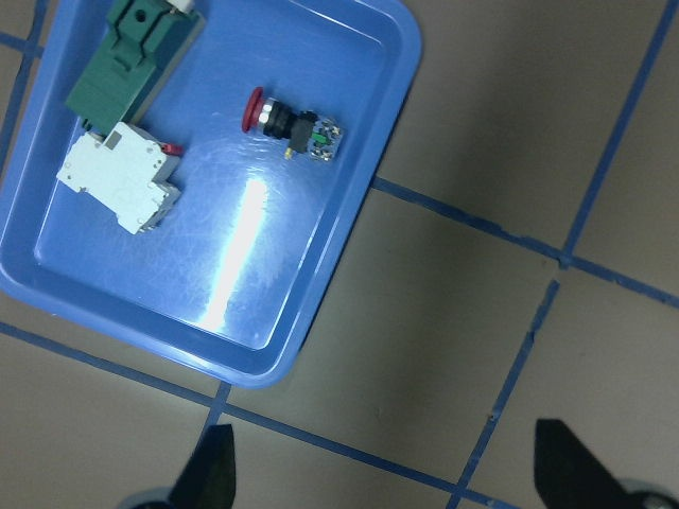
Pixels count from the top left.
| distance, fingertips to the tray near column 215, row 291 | 29.8 cm |
